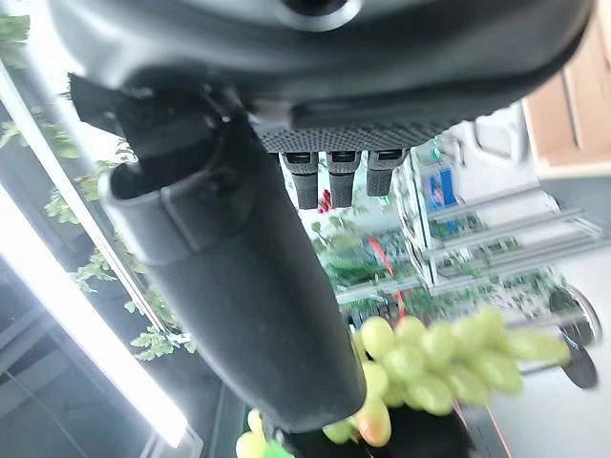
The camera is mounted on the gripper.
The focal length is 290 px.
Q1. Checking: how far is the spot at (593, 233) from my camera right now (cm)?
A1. 100.1 cm from the camera.

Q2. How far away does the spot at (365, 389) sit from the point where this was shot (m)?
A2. Approximately 0.111 m.

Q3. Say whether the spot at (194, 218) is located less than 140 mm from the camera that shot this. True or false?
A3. True.

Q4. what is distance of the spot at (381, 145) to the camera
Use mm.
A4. Depth: 93 mm.

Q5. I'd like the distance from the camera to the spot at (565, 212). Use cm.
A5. Approximately 91.0 cm.

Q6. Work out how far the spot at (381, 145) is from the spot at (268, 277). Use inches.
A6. 2.3 in or so.

